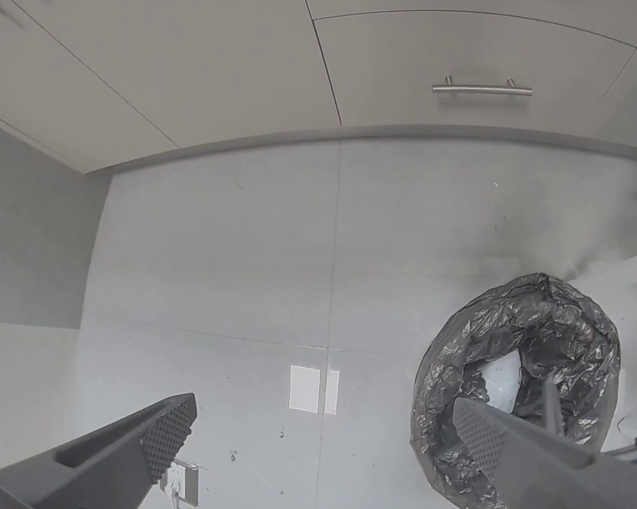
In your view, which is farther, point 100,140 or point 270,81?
point 100,140

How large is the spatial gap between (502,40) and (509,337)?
0.375 meters

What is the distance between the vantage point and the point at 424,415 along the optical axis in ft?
0.770

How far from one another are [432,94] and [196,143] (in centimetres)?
48.5

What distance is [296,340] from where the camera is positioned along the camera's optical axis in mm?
532

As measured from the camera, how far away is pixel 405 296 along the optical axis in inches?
19.86

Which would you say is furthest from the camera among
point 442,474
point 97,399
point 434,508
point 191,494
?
point 97,399

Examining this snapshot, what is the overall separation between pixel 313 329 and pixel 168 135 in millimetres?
510

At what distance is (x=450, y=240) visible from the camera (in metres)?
0.509

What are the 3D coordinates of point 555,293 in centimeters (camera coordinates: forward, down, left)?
(23.6, 3.8, -24.8)

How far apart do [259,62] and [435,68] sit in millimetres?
254

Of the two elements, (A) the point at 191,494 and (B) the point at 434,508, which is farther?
(A) the point at 191,494

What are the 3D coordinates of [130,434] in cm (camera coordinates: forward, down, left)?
(5.6, 4.7, 5.0)

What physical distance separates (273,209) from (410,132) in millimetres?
347

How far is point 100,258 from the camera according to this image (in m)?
0.726

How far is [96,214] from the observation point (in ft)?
2.465

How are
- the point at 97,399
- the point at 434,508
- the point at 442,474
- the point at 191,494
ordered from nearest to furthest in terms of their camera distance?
the point at 442,474 → the point at 434,508 → the point at 191,494 → the point at 97,399

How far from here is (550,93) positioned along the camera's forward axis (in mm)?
322

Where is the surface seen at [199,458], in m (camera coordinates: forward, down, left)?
(0.510, 0.461, 0.271)

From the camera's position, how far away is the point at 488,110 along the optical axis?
0.397 metres

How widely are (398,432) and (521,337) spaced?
0.972ft

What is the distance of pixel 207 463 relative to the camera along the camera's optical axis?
50.3 centimetres

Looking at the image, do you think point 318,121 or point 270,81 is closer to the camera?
point 270,81
